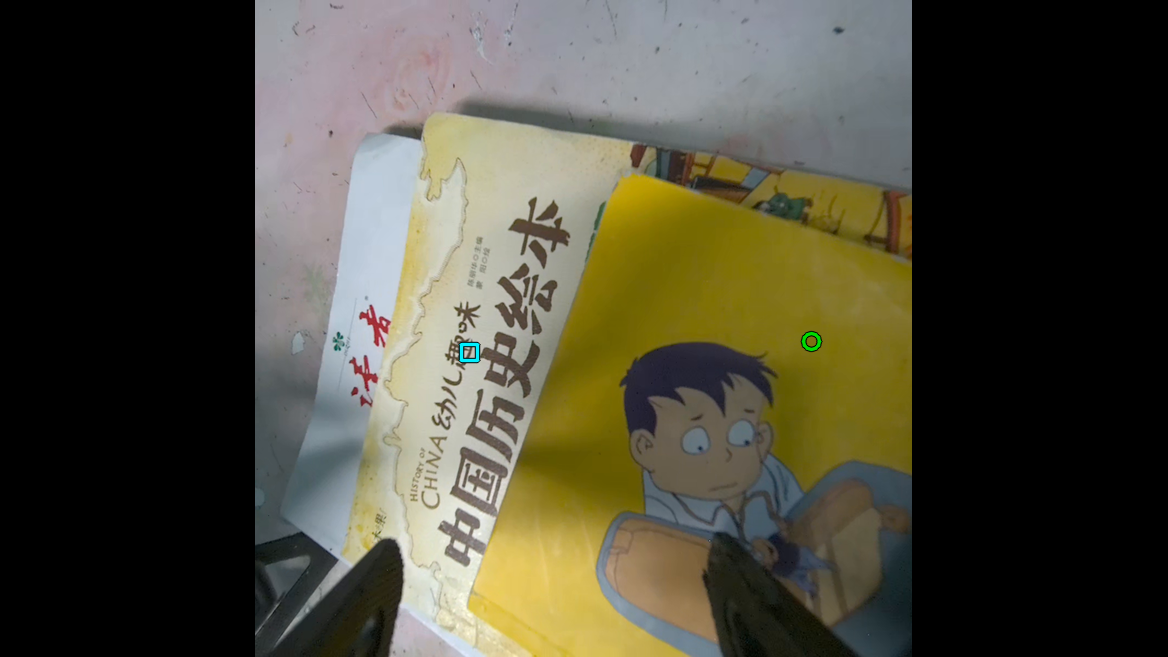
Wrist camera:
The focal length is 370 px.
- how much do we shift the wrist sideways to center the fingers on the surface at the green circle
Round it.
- right 0.07 m
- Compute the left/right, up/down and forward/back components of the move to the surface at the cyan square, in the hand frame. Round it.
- left 0.03 m, then up 0.02 m, then forward 0.06 m
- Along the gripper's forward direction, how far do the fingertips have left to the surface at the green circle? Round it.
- ~0.02 m
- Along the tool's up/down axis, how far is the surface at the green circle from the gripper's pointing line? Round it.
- up 0.05 m
